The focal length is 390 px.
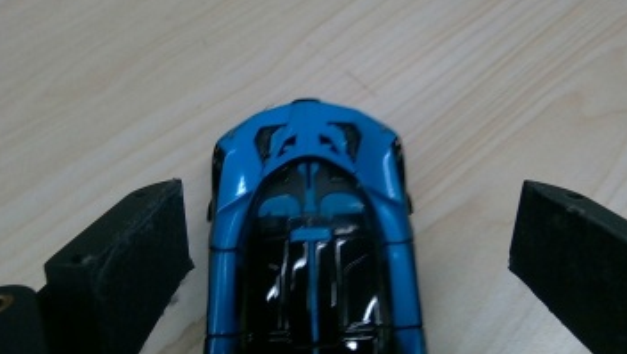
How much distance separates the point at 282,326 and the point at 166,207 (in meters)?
0.045

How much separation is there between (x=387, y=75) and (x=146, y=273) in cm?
14.0

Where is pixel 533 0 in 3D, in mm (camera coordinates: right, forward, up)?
(114, 198, 92)

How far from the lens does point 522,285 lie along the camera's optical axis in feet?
0.449

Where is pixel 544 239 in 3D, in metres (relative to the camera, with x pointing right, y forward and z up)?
(0.052, 0.086, -0.014)

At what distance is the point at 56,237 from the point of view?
150mm

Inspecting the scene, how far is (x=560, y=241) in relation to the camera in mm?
81

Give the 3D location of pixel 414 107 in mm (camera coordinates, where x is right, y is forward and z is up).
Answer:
(45, 171, 31)

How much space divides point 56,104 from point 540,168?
0.708 feet

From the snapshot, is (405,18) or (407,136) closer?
(407,136)

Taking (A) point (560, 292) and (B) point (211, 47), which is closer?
(A) point (560, 292)

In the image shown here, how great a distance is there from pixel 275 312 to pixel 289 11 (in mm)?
155

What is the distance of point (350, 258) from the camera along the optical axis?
11.0 cm

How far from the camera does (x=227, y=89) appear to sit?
17.9cm

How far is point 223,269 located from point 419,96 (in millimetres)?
114

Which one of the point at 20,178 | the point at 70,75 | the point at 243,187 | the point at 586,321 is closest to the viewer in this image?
the point at 586,321

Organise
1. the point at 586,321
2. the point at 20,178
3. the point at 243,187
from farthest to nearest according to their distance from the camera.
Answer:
the point at 20,178 → the point at 243,187 → the point at 586,321

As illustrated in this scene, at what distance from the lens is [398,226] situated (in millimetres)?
119

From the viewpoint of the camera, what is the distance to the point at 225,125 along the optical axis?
0.560 ft

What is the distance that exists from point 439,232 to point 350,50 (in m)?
0.097

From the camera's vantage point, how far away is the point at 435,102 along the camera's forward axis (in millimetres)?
172

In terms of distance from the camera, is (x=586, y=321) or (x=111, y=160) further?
(x=111, y=160)

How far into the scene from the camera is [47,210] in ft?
0.510
